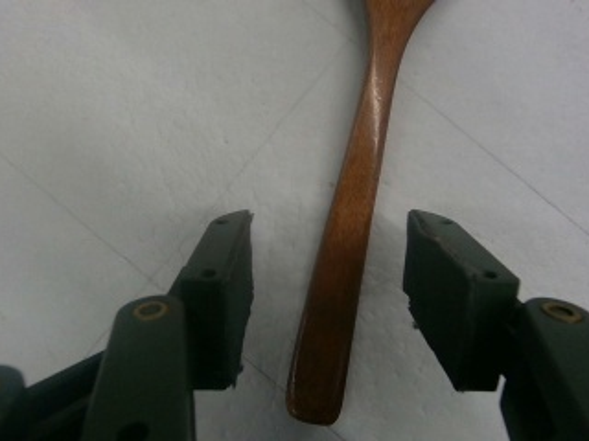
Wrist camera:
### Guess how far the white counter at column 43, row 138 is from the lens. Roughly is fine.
5 inches

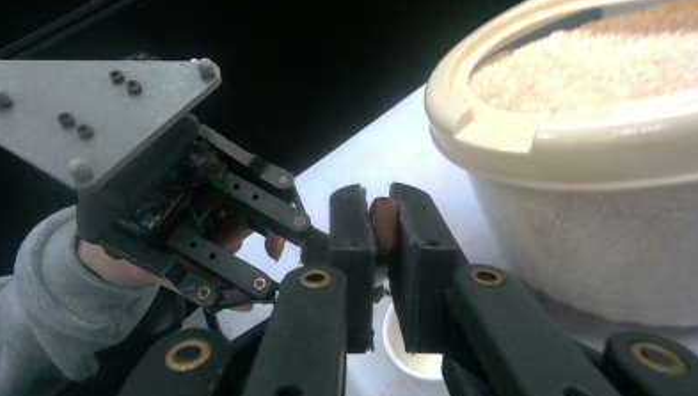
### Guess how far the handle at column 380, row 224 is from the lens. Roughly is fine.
4 inches

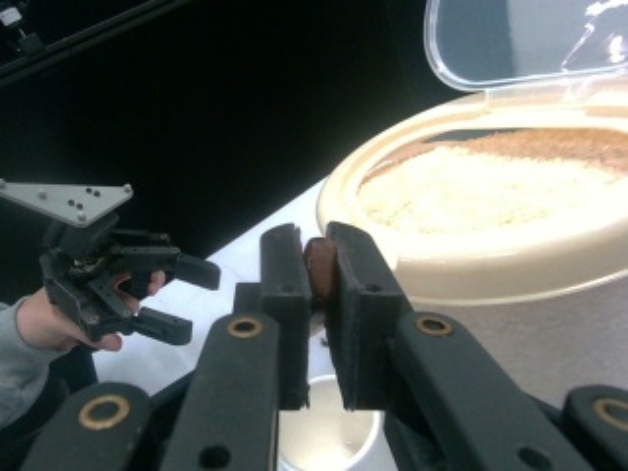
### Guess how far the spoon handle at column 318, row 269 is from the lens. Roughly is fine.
4 inches

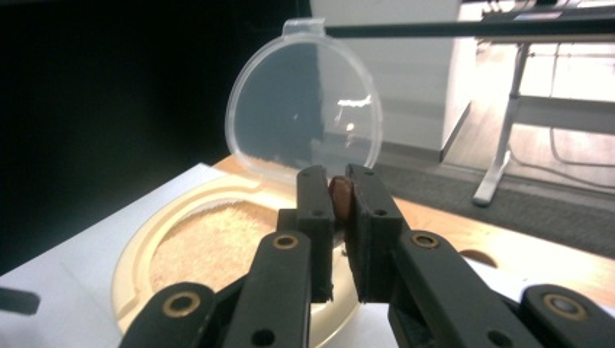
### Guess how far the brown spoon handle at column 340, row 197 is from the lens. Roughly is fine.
4 inches

